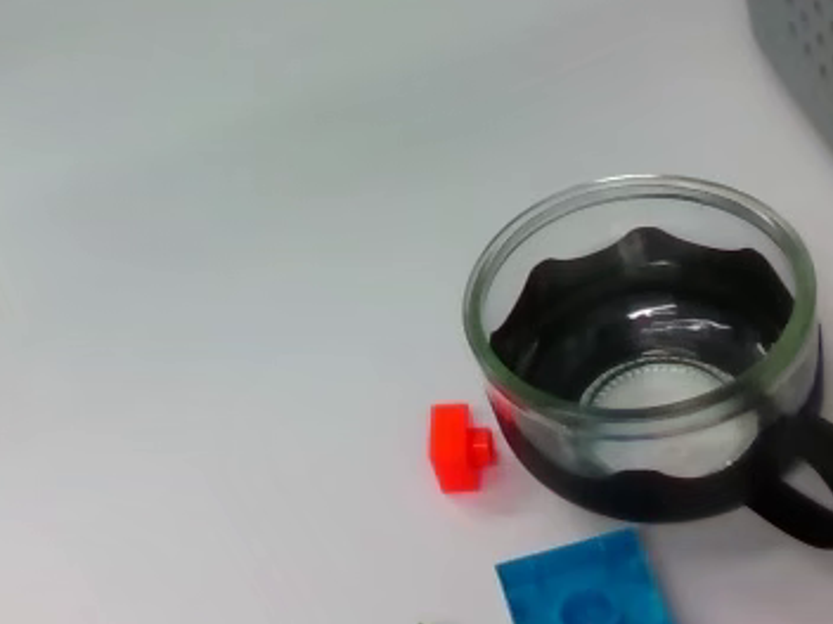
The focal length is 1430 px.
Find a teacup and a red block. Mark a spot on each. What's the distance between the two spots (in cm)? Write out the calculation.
Teacup: at (644, 351), depth ≈ 35.8 cm
Red block: at (462, 443), depth ≈ 34.5 cm
Difference in the image plane ≈ 5.1 cm
Depth difference = 35.8 - 34.5 = 1.3 cm
Distance = √(difference in the image plane² + depth difference²) = √(5.1² + 1.3²) = 5.3 cm
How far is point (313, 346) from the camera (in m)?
0.403
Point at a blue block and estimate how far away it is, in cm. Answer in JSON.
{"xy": [590, 606], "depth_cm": 30.5}
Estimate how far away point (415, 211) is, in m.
0.430
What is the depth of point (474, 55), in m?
0.479
